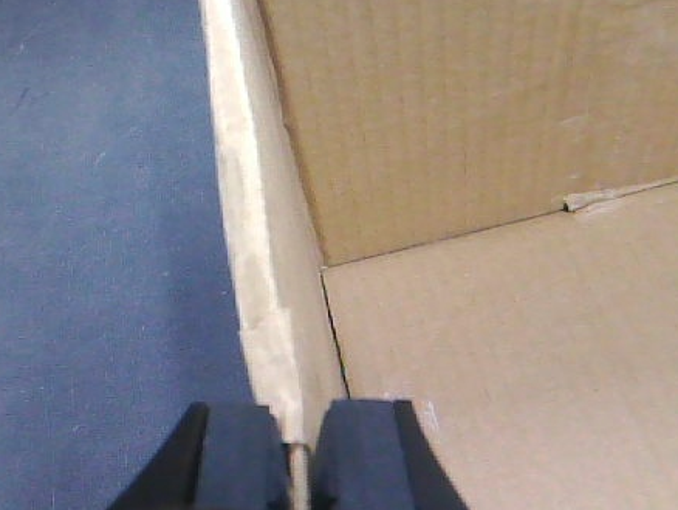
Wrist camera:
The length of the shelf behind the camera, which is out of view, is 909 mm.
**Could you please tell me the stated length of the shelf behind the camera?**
The stated length of the shelf is 909 mm.

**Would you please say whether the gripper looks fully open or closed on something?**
Closed on something

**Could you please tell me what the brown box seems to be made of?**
Corrugated cardboard

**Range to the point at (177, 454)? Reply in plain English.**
Looking through the camera, the point at (177, 454) is about 3.7 inches away.

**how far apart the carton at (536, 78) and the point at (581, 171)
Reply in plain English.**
The segment joining the carton at (536, 78) and the point at (581, 171) has a length of 2.6 inches.

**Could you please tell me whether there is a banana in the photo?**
No, there is no banana in the photo.

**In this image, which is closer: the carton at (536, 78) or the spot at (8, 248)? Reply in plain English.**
In this photo, of the carton at (536, 78) and the spot at (8, 248), the one closer to the camera is the carton.

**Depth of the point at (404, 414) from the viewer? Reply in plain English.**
The depth of the point at (404, 414) is 4.1 inches.

